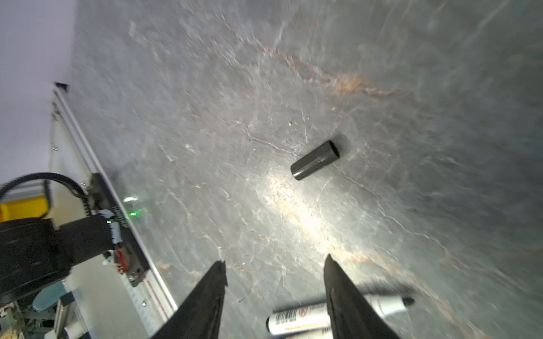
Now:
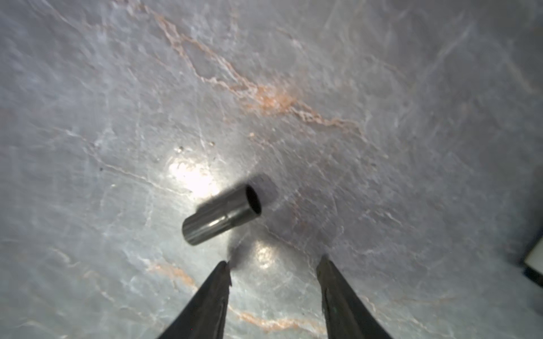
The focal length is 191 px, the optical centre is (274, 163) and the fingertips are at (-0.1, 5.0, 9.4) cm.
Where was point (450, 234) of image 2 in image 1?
[527, 177]
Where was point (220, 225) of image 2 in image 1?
[314, 165]
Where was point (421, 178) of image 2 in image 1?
[480, 125]
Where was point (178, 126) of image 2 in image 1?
[290, 110]
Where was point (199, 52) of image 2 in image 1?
[303, 66]
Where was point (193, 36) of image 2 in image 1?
[300, 58]
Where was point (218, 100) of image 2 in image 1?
[313, 91]
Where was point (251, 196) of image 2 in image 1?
[333, 146]
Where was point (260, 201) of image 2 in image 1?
[339, 152]
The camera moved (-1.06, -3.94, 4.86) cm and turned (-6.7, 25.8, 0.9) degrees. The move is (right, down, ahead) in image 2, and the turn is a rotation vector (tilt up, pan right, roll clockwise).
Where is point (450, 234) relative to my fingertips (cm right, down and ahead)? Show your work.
Match in image 1: (527, 177)
Lens distortion: small
With the camera's turn undone = (527, 177) rotated by (6.7, -25.8, -0.9) degrees = (372, 151)
Shift in y = 151 − 234 = -83 px
Pixels from centre = 151 − 163 = -12 px
Depth = (focal length × move down − pixels from centre × move ahead) ÷ shift = (191 × (-3.94) − (-12) × 4.86) ÷ (-83) = (-752.54 − (-58.32)) ÷ (-83) = -694.22 ÷ (-83) = 8.4 cm
Right of the camera = (x − centre x) × depth ÷ focal length = (450 − 274) × 8.4 ÷ 191 = 7.7 cm
Down from the camera = (y − centre y) × depth ÷ focal length = (234 − 163) × 8.4 ÷ 191 = 3.1 cm
From the fingertips = (right, down, depth) − fingertips = (7.7, 3.1, 8.4) − (-0.1, 5.0, 9.4) = (7.8, -1.9, -1.0) cm
Between the fingers? no
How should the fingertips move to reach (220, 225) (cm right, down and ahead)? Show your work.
Match in image 1: (314, 165)
Lens distortion: small
With the camera's turn undone = (314, 165) rotated by (6.7, -25.8, -0.9) degrees = (226, 142)
Shift in y = 142 − 225 = -83 px
Pixels from centre = 142 − 163 = -21 px
Depth = (focal length × move down − pixels from centre × move ahead) ÷ shift = (191 × (-3.94) − (-21) × 4.86) ÷ (-83) = (-752.54 − (-102.06)) ÷ (-83) = -650.48 ÷ (-83) = 7.8 cm
Right of the camera ≈ -2.3 cm
Down from the camera ≈ 2.4 cm
From the fingertips = (right, down, depth) − fingertips = (-2.3, 2.4, 7.8) − (-0.1, 5.0, 9.4) = (-2.2, -2.6, -1.6) cm
Between the fingers? no
